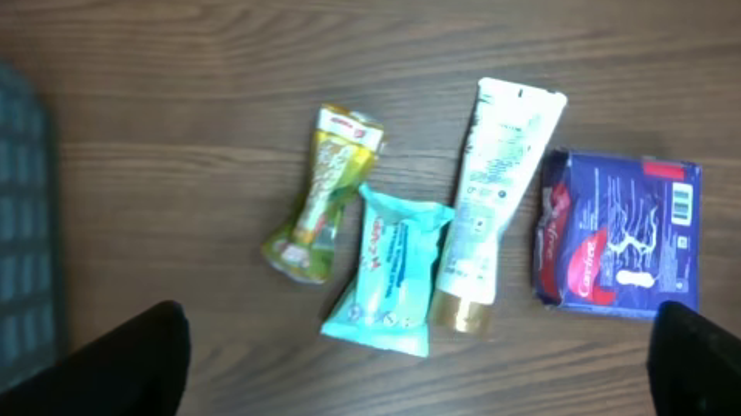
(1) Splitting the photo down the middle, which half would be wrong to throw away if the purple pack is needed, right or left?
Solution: Right.
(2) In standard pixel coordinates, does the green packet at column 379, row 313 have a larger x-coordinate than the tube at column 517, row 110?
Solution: No.
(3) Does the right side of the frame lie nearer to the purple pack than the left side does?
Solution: Yes.
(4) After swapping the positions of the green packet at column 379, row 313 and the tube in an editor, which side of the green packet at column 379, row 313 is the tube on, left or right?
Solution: Left.
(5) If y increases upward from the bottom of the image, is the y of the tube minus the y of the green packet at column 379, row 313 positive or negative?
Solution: Positive.
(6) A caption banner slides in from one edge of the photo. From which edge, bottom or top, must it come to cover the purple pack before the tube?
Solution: Bottom.
